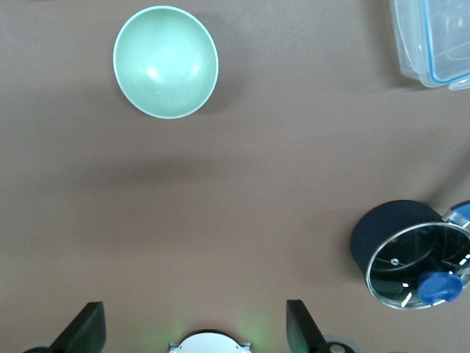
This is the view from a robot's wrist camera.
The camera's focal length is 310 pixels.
end effector to the green bowl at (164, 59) axial	29.4 cm
the green bowl in-plane TCP correction	6.0 cm left, 21.4 cm up
